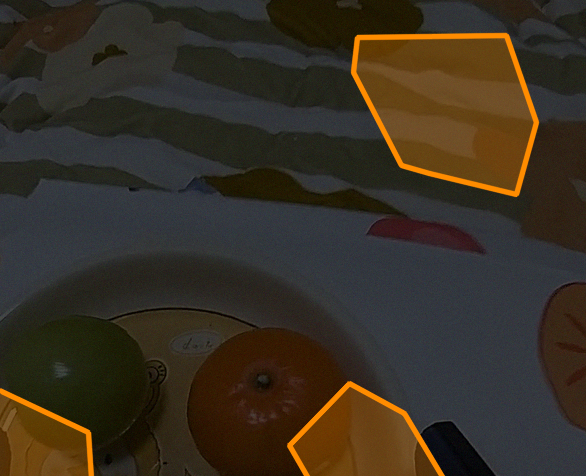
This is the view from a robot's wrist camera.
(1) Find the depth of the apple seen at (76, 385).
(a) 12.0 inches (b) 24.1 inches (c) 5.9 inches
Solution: c
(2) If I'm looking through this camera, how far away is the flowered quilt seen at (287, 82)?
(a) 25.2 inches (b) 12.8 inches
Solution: a
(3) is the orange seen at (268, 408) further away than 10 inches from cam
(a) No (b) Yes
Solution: a
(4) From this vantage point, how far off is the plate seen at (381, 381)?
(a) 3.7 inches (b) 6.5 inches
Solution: b
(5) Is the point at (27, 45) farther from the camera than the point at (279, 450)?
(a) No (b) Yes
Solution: b
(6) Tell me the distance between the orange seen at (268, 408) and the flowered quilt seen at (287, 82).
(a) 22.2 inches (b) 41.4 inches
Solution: a
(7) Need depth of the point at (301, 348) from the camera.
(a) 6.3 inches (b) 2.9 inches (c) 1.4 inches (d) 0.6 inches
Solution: a
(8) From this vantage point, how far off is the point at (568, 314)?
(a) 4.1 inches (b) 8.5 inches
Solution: b
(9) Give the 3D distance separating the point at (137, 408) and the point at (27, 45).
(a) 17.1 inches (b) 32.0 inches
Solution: b
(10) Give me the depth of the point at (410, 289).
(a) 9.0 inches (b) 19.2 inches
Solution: a
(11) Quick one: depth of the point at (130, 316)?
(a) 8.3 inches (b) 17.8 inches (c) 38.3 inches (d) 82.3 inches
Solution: a
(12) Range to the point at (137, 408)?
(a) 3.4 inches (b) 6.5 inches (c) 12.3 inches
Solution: b
